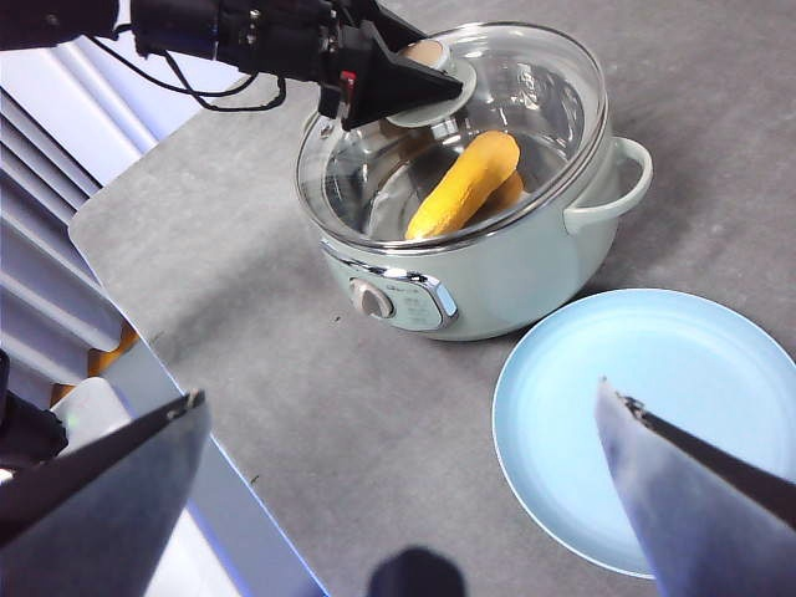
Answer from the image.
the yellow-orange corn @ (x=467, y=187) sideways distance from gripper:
right 4.9 cm
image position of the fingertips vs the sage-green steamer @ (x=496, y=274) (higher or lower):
lower
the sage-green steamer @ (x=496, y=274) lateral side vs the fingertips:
right
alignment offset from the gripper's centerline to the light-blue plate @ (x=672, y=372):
right 18.8 cm, down 12.3 cm
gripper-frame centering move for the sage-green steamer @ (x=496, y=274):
right 6.1 cm, down 5.1 cm
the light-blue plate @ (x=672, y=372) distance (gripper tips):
32.7 cm
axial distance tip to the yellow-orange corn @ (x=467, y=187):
34.6 cm
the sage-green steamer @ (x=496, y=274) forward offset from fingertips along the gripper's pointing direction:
24.6 cm
